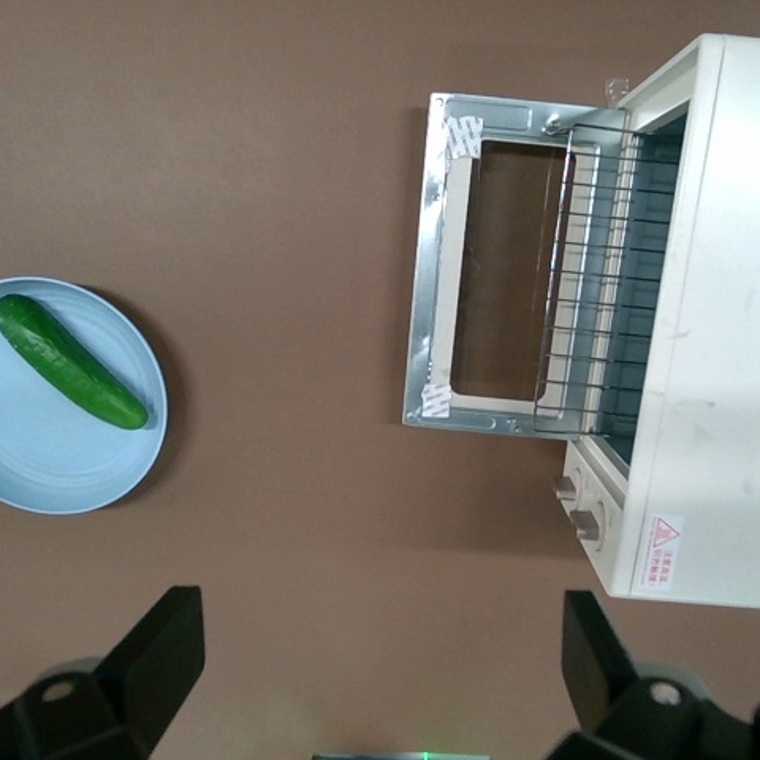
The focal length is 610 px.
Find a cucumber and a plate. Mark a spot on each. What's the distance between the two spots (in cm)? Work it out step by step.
Cucumber: at (30, 328), depth ≈ 53.5 cm
Plate: at (8, 431), depth ≈ 58.6 cm
Difference in the image plane ≈ 11.0 cm
Depth difference = 58.6 - 53.5 = 5.1 cm
Distance = √(difference in the image plane² + depth difference²) = √(11.0² + 5.1²) = 12.1 cm
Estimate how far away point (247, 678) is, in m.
0.657
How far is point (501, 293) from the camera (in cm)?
57.9
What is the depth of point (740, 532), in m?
0.404
